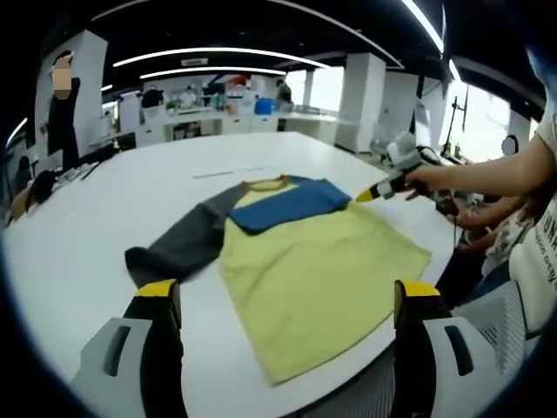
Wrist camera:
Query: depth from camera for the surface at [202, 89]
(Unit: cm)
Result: 444.1 cm
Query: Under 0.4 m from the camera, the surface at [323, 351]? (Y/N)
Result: Y
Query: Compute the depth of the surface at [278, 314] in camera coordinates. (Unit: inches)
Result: 7.8 in
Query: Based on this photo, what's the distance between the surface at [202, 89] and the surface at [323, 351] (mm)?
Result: 6265 mm
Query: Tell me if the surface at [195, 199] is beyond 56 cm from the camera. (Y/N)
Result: N
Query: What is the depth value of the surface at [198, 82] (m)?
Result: 4.325 m
